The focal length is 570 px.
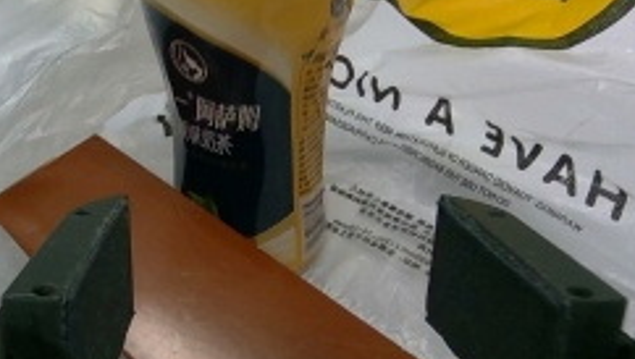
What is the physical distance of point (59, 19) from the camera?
13.82 inches

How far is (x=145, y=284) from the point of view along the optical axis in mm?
151

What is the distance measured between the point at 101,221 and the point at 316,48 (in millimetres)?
86

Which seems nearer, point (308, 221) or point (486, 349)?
point (486, 349)

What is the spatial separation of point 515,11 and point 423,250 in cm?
9.4

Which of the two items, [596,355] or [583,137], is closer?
[596,355]

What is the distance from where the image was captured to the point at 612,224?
0.727ft

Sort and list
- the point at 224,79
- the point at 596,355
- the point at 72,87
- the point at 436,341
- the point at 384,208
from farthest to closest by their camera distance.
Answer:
the point at 72,87 → the point at 384,208 → the point at 436,341 → the point at 224,79 → the point at 596,355

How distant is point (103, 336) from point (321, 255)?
0.506 ft

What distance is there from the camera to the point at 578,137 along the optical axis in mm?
220

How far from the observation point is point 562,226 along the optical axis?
0.23m

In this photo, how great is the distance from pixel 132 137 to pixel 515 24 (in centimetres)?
17.3

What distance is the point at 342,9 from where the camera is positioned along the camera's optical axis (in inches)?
6.00

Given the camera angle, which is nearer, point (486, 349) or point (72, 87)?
point (486, 349)

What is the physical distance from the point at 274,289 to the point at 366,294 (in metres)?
0.07

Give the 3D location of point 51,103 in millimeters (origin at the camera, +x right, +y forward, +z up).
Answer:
(-143, 291, 41)

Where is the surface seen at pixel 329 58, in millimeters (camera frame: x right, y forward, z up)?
(3, 163, 34)

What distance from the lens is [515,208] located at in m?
0.24

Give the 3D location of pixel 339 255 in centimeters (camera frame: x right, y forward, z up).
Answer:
(0.8, 23.1, -3.0)

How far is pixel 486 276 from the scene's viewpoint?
0.09m

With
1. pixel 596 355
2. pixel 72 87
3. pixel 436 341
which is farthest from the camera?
pixel 72 87

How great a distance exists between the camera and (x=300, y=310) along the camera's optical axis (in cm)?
14.8

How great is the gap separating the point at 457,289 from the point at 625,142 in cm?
14.4
